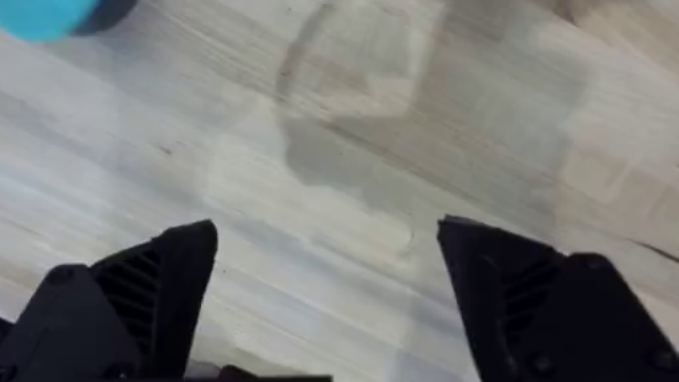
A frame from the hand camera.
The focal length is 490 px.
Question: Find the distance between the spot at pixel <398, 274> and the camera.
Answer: 39.8 cm

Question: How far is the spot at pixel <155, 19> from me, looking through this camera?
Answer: 33.8 cm

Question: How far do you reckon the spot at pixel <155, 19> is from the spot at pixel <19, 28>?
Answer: 8.6 cm

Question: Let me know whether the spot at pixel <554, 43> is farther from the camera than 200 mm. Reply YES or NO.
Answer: YES

